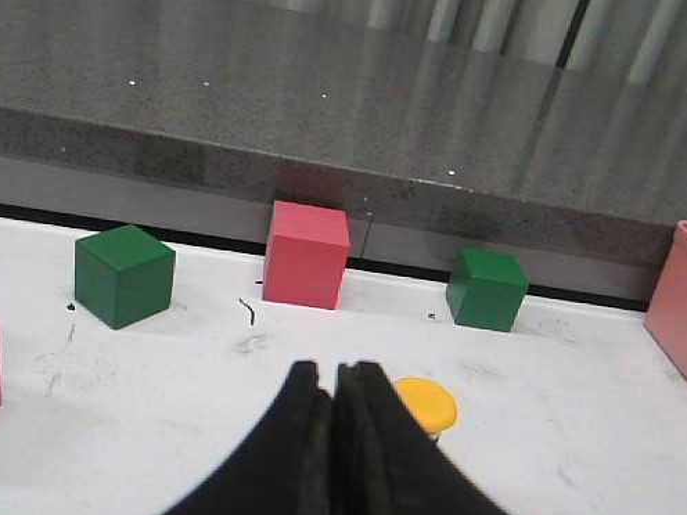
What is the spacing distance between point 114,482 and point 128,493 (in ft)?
0.034

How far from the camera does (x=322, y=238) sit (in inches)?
20.19

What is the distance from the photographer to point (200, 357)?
0.459 metres

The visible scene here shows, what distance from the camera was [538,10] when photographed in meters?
1.144

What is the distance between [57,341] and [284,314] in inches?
6.37

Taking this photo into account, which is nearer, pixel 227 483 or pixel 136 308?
pixel 227 483

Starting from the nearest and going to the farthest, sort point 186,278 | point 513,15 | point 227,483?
point 227,483
point 186,278
point 513,15

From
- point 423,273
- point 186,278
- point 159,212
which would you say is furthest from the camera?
point 423,273

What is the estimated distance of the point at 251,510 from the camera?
0.071m

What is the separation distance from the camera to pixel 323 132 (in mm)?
620

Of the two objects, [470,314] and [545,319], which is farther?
[545,319]

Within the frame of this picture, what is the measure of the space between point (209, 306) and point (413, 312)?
0.169 m

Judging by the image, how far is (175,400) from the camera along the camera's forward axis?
41.8 centimetres

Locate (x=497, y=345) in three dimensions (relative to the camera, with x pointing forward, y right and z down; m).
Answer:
(0.552, 0.125, 0.071)

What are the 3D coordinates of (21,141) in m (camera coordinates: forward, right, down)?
(0.534, -0.251, -0.090)

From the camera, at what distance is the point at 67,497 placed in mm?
344

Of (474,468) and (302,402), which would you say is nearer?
(302,402)

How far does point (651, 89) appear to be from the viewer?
1172 millimetres

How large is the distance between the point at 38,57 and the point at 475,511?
661 mm

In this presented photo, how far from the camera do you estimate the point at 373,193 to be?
571 mm

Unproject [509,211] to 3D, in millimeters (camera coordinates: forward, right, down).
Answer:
(585, 142, -40)

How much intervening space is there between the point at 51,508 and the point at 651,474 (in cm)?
36.8

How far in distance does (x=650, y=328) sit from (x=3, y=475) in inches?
20.53
